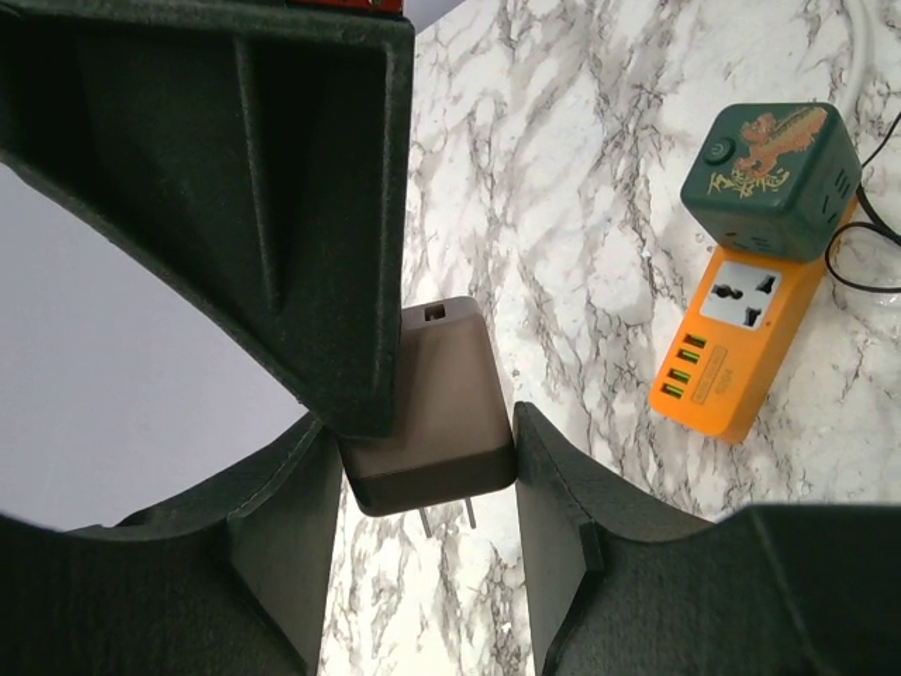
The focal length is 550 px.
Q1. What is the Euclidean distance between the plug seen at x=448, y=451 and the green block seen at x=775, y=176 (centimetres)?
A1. About 21.3cm.

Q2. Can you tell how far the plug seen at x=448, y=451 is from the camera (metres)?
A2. About 0.128m.

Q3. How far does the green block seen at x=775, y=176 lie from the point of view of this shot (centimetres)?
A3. About 24.6cm.

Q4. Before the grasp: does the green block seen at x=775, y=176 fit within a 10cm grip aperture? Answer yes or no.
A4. Yes.

